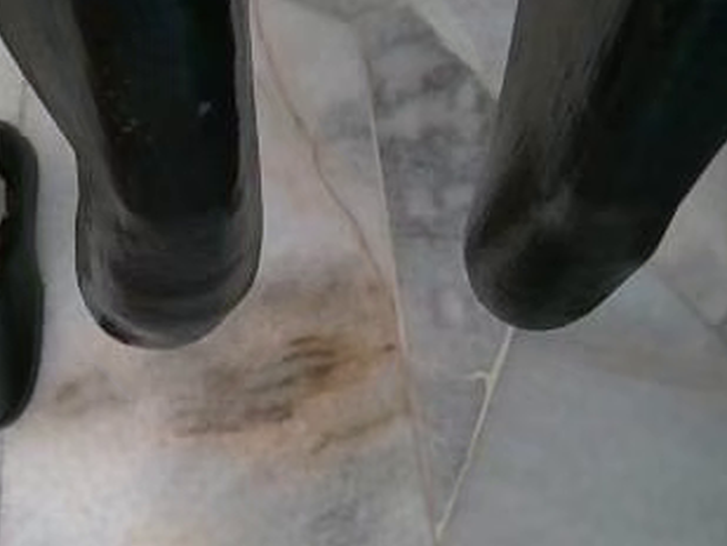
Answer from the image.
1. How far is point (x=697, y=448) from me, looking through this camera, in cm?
63.1 centimetres.
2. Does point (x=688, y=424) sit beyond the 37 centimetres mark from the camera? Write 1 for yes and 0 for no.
1
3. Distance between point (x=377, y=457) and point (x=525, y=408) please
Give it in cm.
10.4 centimetres.
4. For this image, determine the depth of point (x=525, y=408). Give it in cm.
61.3 centimetres.
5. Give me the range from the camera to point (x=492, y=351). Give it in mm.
616 millimetres.
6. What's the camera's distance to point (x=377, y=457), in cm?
59.0 centimetres.
